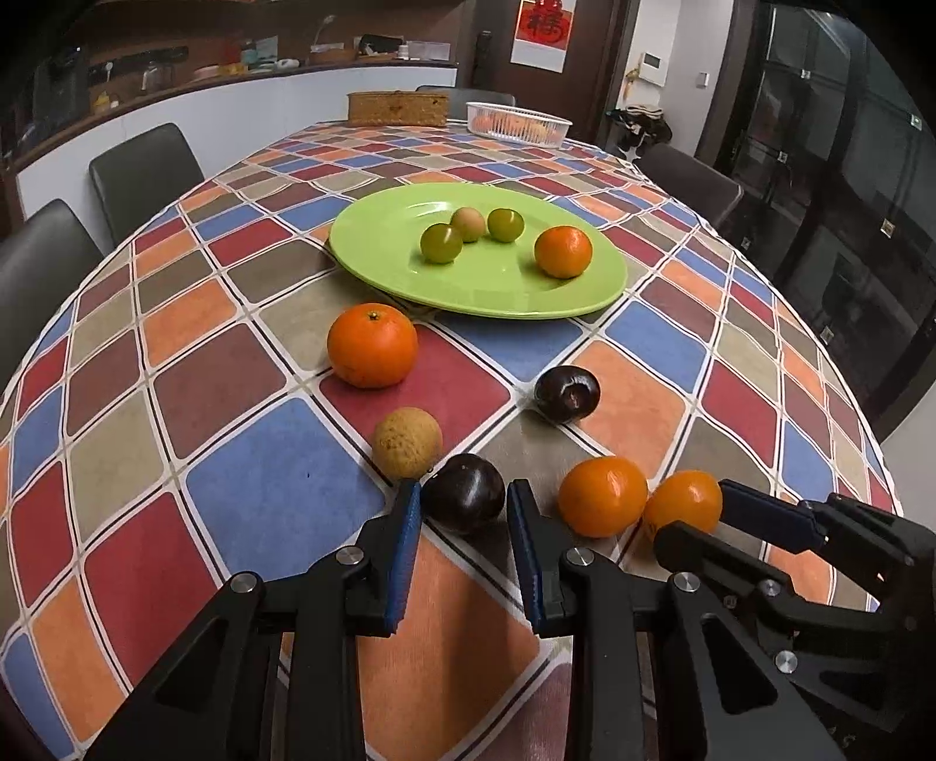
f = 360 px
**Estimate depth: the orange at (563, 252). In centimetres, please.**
21.4

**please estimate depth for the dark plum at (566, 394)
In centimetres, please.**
14.7

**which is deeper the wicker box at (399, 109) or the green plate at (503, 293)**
wicker box

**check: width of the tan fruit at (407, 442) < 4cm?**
yep

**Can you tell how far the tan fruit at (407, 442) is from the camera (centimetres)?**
12.1

